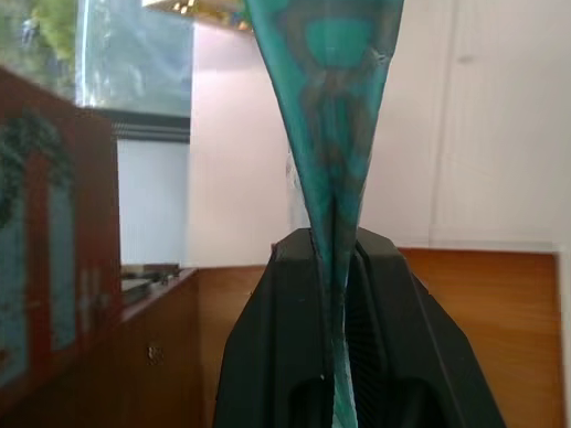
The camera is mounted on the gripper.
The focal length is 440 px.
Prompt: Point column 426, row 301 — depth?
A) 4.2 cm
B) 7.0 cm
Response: B

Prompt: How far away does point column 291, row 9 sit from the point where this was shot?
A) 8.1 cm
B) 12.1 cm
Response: A

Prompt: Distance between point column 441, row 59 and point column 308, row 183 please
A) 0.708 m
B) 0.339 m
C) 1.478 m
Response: B

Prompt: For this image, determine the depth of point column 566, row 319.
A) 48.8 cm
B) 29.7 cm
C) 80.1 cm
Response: B

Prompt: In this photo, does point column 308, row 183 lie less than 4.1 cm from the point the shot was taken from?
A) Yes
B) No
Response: B

